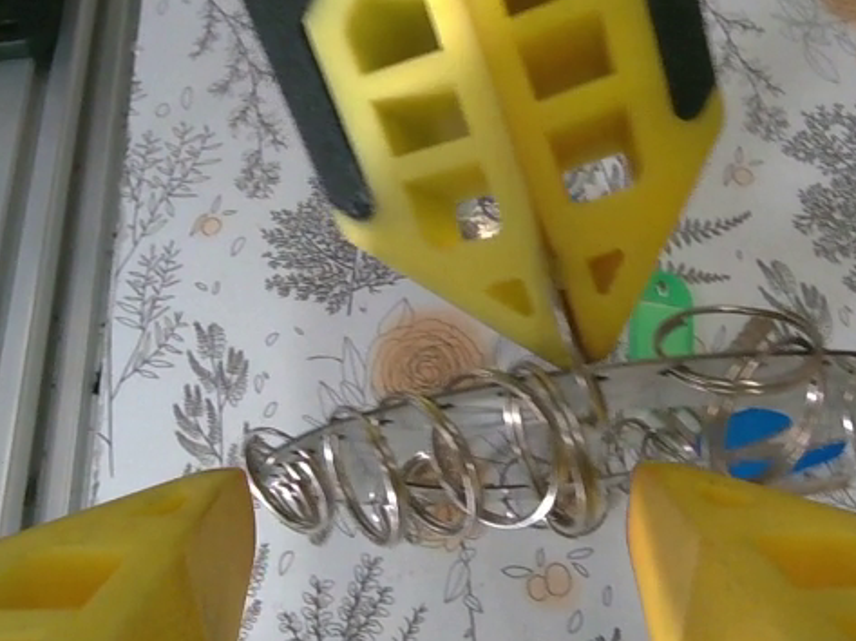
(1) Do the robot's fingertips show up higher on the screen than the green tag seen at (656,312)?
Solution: No
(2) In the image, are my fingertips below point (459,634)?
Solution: No
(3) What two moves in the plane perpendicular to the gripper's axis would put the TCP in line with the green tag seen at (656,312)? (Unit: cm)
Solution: 7.7 centimeters right, 5.6 centimeters down
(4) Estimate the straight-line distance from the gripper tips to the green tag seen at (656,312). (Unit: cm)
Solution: Approx. 16.7 centimeters
